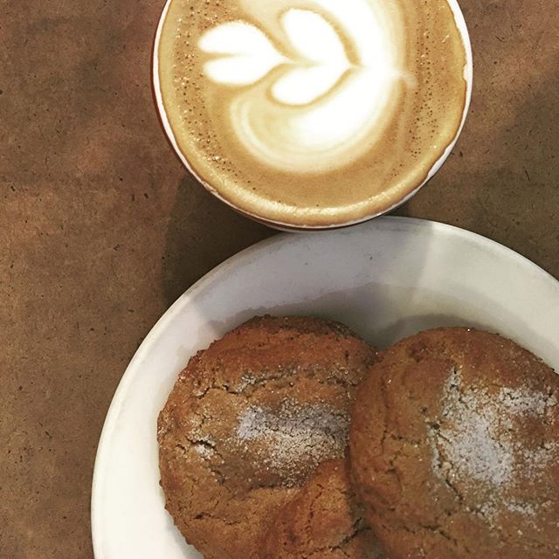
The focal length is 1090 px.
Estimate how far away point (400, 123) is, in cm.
28.5
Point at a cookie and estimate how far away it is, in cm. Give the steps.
Position in the image: (255, 426)
Opposite edges: (183, 534), (327, 321)
Span in pixels = sqrt((327 - 183)**2 + (534 - 321)**2) = 257 px
Physical span ~ 7.6 cm
Depth = focal length * physical span / span in pixels = 1090 * 7.6 / 257 = 32.2 cm
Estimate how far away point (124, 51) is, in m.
0.356
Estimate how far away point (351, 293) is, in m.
0.341
